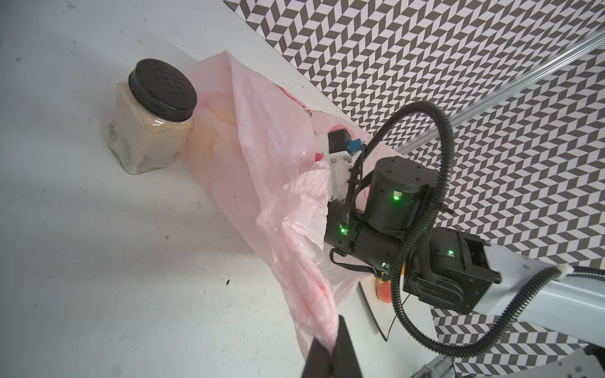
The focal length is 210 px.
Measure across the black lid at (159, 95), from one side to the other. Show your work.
Physical size ≈ 4.2 cm
Opposite edges: (150, 111), (176, 69)
Size in pixels = √((176 - 150)² + (111 - 69)²) = 49 px
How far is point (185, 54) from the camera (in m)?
0.319
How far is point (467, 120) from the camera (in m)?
0.782
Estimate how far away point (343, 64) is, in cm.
58.3
